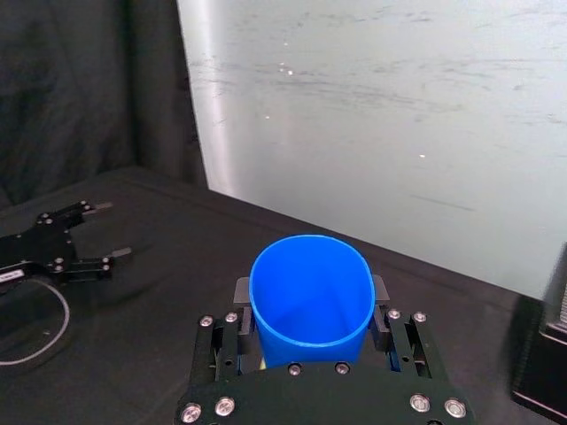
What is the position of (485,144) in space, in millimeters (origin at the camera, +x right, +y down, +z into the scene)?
(340, -126, 592)

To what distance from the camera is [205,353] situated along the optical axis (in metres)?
0.146

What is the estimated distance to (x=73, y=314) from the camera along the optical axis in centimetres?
42.5

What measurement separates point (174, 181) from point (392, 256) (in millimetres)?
492

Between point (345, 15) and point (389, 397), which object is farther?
point (345, 15)

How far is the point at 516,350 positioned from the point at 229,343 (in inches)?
12.85

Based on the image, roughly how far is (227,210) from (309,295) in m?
0.442

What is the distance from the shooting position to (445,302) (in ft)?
1.319

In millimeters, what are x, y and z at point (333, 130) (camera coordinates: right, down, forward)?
(104, -195, 777)

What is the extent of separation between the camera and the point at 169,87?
84.0cm

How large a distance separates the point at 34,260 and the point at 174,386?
186 millimetres

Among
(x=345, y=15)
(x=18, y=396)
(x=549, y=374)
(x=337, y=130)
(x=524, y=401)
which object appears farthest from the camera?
(x=337, y=130)

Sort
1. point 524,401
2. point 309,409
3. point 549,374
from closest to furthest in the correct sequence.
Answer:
1. point 309,409
2. point 549,374
3. point 524,401

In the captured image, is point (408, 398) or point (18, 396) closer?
point (408, 398)

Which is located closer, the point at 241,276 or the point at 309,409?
the point at 309,409

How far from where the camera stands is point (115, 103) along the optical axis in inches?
30.80

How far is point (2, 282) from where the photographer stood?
333mm

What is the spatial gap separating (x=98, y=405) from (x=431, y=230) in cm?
64.9

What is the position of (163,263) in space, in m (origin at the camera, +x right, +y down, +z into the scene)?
(-0.178, 0.066, 0.503)

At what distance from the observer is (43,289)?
469mm

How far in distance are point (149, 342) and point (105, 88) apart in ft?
2.025

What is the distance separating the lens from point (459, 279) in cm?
43.3

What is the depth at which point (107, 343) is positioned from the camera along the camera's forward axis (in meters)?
0.382
